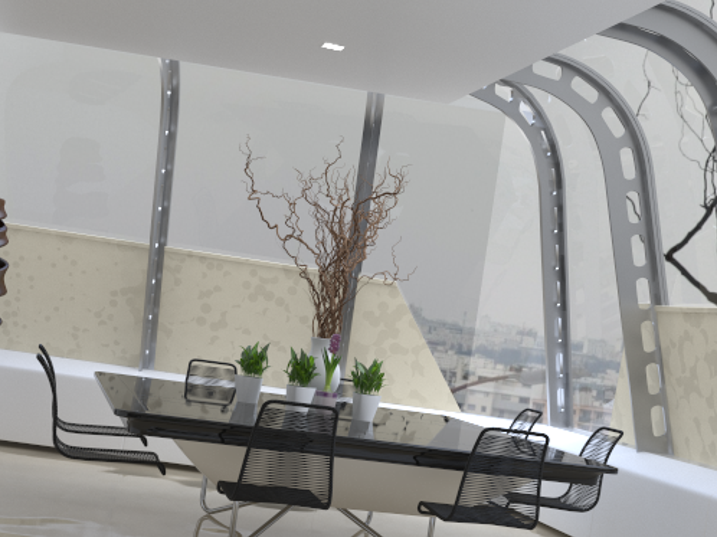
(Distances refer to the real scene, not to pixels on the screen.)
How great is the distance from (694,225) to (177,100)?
165 inches

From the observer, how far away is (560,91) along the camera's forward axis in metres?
8.49

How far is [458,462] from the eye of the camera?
6.17 m

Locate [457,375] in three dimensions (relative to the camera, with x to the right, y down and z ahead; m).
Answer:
(0.82, 0.88, 10.55)

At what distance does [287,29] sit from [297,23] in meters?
0.19

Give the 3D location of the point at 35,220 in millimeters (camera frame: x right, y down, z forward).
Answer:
(-2529, -360, 10450)

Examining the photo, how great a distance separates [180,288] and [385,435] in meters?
4.37

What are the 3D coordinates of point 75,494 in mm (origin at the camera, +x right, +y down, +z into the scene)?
(-1767, 1422, 8143)

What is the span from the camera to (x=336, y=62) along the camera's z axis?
813cm

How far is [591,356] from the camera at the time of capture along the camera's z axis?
9942mm

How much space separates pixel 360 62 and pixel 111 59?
2.73m

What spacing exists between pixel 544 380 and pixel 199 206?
3134mm

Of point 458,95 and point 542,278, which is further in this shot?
point 542,278

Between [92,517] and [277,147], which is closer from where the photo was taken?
[92,517]

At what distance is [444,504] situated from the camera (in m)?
6.29

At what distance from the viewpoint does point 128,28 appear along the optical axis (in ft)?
26.7

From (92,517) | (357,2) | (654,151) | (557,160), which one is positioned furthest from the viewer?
(557,160)

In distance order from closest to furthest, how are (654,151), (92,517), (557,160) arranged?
1. (92,517)
2. (654,151)
3. (557,160)

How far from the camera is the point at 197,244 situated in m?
10.4

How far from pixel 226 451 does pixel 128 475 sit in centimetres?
336

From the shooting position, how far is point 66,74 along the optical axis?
1012 centimetres

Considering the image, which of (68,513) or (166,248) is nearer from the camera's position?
(68,513)

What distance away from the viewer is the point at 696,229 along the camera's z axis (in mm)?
8033
